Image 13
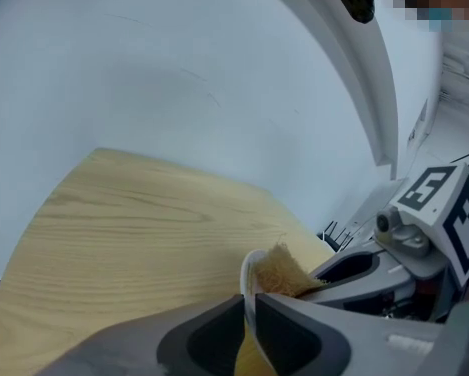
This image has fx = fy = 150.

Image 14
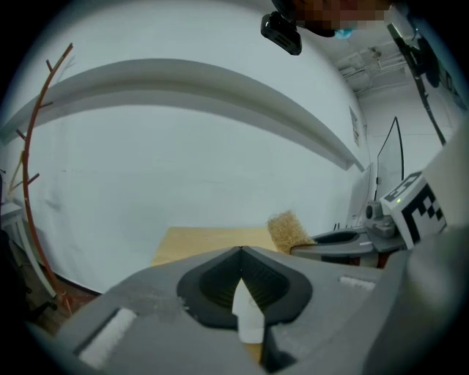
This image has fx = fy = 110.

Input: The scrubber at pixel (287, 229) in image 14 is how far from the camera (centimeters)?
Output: 14.6 cm
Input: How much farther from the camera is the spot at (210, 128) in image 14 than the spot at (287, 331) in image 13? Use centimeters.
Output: 41.7 cm
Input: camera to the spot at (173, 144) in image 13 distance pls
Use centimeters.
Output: 39.7 cm
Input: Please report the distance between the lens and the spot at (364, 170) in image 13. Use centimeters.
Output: 94.6 cm
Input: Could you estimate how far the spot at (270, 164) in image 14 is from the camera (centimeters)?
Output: 59.5 cm
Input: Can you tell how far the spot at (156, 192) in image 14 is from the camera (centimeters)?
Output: 43.1 cm
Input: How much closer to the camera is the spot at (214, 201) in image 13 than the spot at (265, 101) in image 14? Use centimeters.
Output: 17.8 cm
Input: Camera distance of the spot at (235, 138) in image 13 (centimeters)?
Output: 46.5 cm
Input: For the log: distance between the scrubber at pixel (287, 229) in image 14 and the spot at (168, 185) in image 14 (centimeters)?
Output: 48.7 cm
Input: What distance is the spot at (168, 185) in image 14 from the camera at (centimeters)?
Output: 44.5 cm
